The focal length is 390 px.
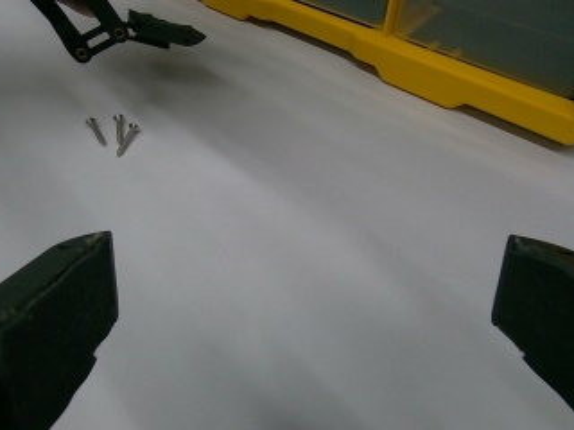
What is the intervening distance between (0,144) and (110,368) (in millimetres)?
179

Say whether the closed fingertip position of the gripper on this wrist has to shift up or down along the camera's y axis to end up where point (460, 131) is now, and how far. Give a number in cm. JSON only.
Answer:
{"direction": "up", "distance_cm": 5.6}

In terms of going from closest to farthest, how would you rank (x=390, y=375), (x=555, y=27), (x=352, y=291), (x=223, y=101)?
(x=390, y=375), (x=352, y=291), (x=555, y=27), (x=223, y=101)

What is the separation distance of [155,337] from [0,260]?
0.094 m

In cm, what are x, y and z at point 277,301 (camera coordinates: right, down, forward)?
(-0.5, 3.8, 17.1)

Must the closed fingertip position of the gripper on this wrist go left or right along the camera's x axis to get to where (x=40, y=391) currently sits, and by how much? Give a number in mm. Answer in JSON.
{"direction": "left", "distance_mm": 40}

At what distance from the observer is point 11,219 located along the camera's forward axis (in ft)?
0.660

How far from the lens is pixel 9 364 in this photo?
5.2 centimetres

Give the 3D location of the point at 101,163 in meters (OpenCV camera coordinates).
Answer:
(-0.111, -0.031, 0.227)

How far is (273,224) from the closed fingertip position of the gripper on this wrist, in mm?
84

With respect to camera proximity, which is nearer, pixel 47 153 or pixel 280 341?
pixel 280 341

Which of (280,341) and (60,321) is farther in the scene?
(280,341)

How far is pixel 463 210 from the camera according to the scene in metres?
0.200

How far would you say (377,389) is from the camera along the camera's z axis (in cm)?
14.8

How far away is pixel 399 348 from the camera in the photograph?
6.18 inches

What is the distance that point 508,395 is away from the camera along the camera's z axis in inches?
5.74

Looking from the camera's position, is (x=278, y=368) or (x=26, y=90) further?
(x=26, y=90)

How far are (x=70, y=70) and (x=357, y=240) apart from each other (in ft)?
0.850

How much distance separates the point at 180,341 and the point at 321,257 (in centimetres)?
7.3

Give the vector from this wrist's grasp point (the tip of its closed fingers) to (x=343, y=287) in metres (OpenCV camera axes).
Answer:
(0.022, 0.026, 0.062)

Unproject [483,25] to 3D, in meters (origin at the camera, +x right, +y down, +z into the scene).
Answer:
(0.110, -0.106, 0.224)

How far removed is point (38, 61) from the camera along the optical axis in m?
0.301

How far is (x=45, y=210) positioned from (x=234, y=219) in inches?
4.11

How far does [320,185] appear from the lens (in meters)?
0.213

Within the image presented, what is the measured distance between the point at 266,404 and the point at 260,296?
0.044 metres

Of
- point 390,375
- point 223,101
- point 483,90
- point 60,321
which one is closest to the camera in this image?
point 60,321

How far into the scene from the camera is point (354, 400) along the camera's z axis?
0.145 m
